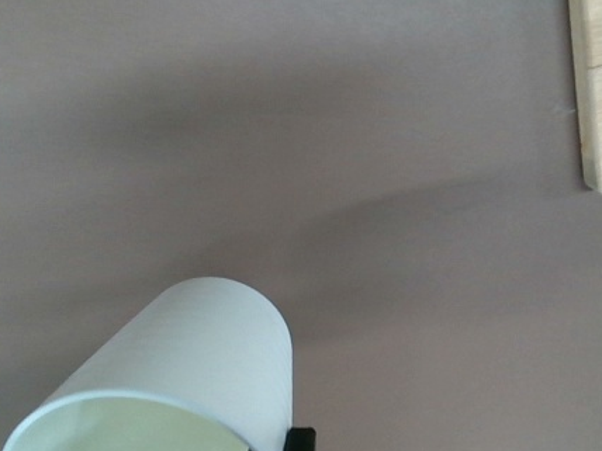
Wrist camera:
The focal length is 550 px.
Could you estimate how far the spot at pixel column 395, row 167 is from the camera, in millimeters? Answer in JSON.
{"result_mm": 246}
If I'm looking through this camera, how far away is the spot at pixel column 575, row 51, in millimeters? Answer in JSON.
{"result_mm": 223}
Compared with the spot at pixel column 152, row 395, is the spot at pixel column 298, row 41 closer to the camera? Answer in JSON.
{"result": false}
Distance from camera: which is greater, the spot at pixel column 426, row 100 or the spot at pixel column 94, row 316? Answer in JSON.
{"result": "spot at pixel column 94, row 316"}
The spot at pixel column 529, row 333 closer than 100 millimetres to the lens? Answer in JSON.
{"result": false}
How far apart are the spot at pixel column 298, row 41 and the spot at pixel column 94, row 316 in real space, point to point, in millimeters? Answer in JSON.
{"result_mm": 168}
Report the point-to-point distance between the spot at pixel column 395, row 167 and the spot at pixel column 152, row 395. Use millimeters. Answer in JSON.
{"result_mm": 160}
